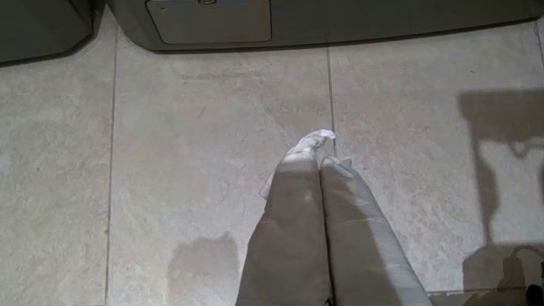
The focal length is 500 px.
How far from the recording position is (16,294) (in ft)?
2.196

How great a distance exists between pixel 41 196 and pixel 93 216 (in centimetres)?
8.3

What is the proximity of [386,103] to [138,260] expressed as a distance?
1.400 ft

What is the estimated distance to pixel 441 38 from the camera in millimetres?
786

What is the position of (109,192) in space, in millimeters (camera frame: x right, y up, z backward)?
(-232, -57, -712)

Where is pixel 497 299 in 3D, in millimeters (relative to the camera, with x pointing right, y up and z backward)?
(308, -200, -663)

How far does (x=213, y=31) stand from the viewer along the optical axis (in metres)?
0.714

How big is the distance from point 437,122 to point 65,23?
553mm

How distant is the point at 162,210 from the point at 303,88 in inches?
10.91

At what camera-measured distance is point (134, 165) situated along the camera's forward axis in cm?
72.5

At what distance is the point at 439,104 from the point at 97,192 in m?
0.518

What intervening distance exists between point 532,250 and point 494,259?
55 millimetres

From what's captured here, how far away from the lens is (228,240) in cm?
69.2

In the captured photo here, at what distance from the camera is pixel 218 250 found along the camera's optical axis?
687 millimetres

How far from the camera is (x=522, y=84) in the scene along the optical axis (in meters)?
0.760

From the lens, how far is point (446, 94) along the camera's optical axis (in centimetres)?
75.8

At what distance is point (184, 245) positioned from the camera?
68.9 centimetres

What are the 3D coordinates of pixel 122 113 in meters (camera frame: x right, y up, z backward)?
(-0.223, 0.059, -0.751)
